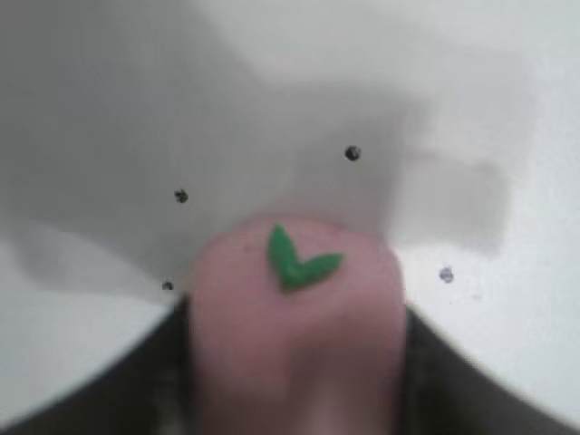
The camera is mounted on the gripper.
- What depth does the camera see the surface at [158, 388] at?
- 0.077 metres
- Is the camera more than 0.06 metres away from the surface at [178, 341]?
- Yes
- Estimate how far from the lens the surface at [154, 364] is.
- 0.083 metres
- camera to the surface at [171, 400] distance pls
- 0.082 metres
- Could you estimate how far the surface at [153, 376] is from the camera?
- 0.079 metres
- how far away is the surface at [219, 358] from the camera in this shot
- 0.102 metres
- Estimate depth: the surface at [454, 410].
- 0.072 metres
